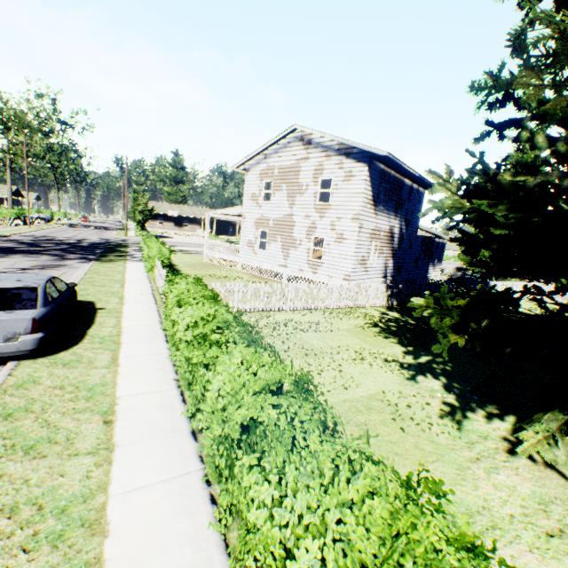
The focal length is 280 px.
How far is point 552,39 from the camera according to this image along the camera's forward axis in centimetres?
389

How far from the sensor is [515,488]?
4.43 metres

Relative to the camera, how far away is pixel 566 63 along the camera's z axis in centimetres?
393

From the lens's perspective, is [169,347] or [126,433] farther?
[169,347]

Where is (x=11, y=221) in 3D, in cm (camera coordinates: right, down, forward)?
(-3799, -871, 3953)

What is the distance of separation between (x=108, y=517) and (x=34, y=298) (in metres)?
5.66

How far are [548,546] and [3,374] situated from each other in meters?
9.41

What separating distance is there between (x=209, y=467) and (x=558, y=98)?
7.12 metres

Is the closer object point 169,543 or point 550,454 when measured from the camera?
point 169,543

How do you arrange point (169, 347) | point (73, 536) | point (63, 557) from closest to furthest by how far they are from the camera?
point (63, 557) < point (73, 536) < point (169, 347)

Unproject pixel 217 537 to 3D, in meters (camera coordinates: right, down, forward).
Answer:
(-0.74, 2.85, 3.19)

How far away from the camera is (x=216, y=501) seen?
3.60m

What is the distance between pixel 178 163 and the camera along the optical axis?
6906 cm

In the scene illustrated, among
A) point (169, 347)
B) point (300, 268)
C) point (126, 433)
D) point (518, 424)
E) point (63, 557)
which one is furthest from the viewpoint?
point (300, 268)

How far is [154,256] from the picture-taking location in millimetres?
15961

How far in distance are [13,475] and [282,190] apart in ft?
60.8

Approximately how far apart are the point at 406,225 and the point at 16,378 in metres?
22.2

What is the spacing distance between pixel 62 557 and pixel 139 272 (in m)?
16.3

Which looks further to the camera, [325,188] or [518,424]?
[325,188]

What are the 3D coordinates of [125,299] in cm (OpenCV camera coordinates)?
(-651, 64, 1166)

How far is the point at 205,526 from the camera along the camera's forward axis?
3287 mm

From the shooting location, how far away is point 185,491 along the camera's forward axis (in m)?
3.69

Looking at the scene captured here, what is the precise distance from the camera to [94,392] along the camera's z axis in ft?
18.0
